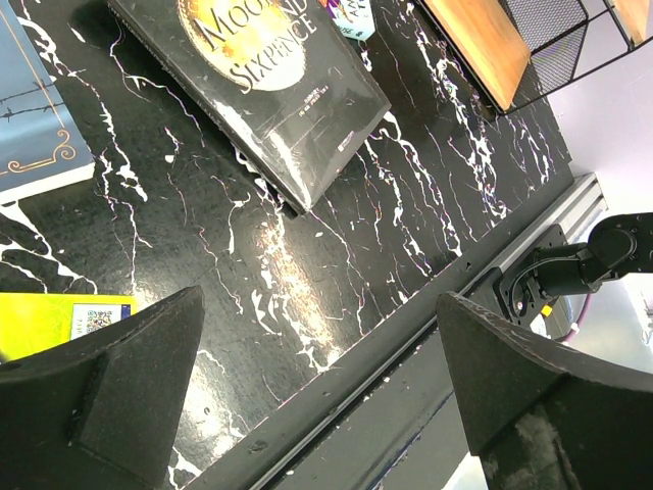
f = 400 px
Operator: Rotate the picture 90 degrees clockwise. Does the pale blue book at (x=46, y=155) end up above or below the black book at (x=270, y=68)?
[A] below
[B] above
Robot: B
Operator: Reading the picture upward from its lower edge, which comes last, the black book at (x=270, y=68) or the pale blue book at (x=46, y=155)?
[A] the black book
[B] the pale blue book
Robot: A
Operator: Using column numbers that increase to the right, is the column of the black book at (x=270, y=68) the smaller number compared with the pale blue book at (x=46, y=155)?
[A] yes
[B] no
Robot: B
